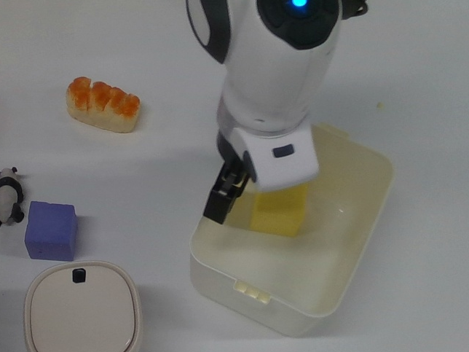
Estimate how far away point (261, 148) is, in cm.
63.1
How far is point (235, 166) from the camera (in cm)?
71.5
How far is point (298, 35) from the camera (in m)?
0.514
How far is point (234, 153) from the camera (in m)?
0.696
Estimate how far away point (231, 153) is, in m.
0.699
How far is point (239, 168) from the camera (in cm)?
71.7
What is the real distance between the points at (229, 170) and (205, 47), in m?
0.166
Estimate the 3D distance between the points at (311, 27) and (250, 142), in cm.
14.2
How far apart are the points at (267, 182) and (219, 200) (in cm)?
11.1
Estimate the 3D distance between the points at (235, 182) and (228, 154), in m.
0.046
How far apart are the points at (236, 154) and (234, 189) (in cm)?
8.4
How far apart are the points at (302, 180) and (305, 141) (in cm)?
3.8
